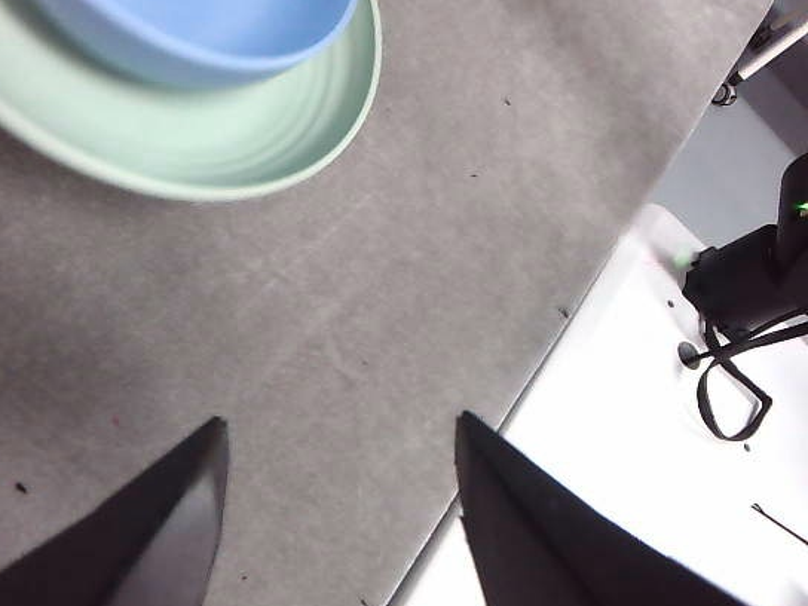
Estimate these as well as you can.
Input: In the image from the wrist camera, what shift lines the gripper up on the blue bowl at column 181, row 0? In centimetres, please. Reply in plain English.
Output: Shift 8.2 centimetres left and 8.0 centimetres up.
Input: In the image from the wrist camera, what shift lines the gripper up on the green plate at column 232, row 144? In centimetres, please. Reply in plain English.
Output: Shift 5.9 centimetres left and 1.0 centimetres up.
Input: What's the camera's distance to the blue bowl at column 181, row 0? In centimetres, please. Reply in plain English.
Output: About 33.7 centimetres from the camera.
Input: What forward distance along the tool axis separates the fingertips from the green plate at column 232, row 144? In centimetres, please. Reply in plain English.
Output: Close to 25.0 centimetres.
